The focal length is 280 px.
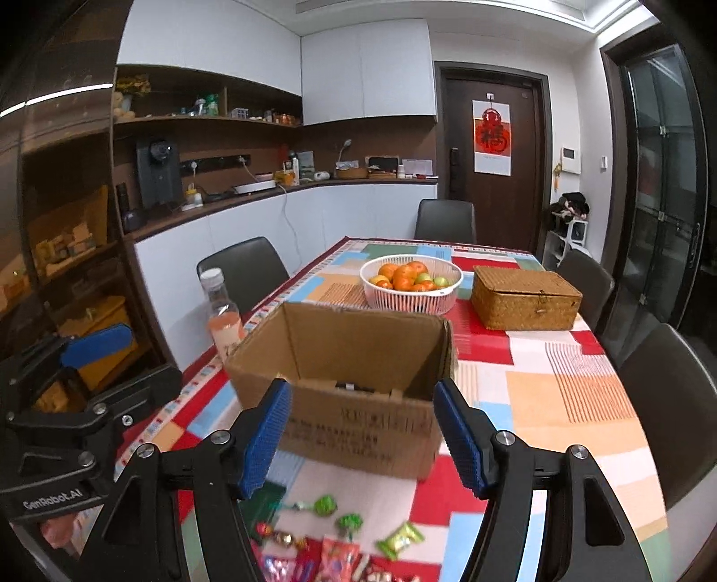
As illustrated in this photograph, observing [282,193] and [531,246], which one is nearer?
[282,193]

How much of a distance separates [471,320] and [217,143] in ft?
5.953

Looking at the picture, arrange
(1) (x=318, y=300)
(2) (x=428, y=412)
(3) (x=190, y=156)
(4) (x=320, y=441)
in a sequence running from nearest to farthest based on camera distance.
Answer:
(2) (x=428, y=412), (4) (x=320, y=441), (1) (x=318, y=300), (3) (x=190, y=156)

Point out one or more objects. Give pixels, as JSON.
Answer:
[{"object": "cardboard box", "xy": [359, 385]}]

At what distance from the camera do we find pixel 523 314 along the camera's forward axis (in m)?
0.531

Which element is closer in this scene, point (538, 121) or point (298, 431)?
point (298, 431)

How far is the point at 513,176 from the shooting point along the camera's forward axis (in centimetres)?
195.6

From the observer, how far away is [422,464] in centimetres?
25.8

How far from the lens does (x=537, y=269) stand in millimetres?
892

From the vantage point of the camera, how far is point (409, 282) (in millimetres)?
614

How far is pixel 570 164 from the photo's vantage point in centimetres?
156.0

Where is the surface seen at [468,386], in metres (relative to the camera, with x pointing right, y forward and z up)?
(0.175, 0.421, -0.129)

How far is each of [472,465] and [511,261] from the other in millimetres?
1062

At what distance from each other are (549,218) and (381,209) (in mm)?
1441

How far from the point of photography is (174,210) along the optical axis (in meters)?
1.194

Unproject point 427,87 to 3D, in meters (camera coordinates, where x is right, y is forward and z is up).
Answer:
(0.447, 1.428, 1.538)

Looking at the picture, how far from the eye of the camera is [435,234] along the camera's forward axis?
1.658 m

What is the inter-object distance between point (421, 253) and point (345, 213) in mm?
1205
